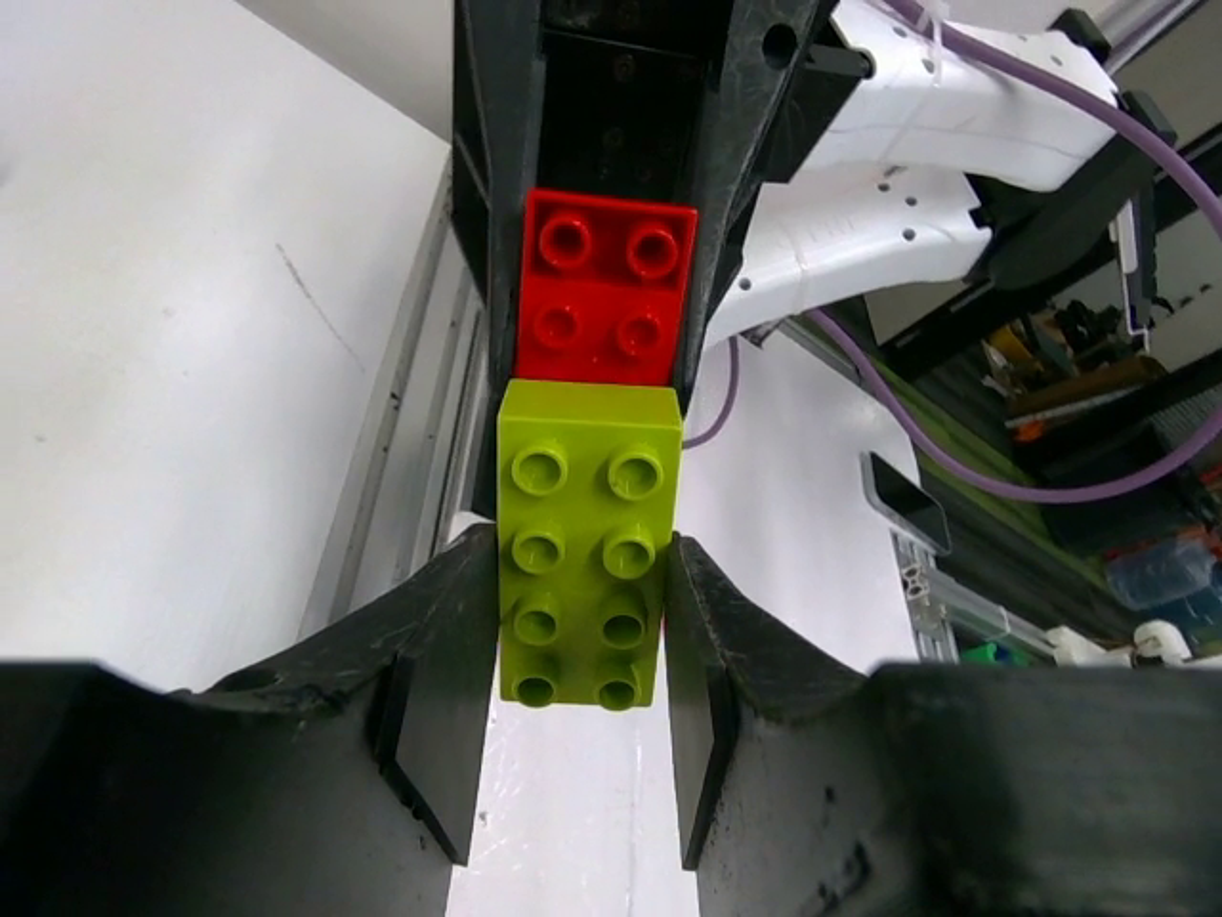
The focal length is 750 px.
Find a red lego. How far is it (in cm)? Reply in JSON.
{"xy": [611, 287], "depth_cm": 14.6}
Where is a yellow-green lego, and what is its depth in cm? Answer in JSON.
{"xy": [589, 545], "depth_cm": 13.3}
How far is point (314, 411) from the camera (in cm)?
43.6
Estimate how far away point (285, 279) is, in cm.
46.7
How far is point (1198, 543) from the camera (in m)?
3.537
